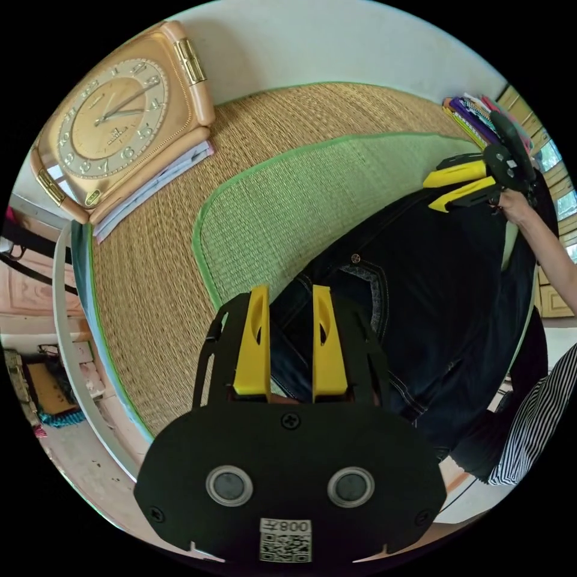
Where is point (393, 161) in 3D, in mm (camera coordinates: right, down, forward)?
(161, -208, 189)

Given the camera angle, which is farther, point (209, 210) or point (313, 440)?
point (209, 210)

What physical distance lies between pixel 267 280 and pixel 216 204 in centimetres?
12.0

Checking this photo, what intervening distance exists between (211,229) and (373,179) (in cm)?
22.5

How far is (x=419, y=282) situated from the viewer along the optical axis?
166mm

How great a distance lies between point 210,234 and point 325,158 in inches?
7.27

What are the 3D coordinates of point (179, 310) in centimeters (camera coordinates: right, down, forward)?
(-13.5, 2.0, 17.5)

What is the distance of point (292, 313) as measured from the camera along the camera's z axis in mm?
155

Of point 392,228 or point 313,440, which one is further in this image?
point 392,228

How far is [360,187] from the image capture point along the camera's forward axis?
18.6 centimetres

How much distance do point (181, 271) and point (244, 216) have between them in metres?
0.102

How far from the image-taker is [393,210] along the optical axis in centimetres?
16.9

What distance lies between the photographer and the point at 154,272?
6.98 inches

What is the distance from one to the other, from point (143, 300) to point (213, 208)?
15.3cm

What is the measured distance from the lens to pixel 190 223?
0.182 metres

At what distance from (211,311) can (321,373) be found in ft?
0.493

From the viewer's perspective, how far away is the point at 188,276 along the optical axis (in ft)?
0.582

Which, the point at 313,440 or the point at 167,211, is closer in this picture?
the point at 313,440

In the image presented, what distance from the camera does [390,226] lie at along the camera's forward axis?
0.545ft

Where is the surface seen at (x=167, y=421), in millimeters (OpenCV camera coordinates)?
(-185, 188, 164)

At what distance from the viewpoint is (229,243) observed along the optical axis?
0.180 meters
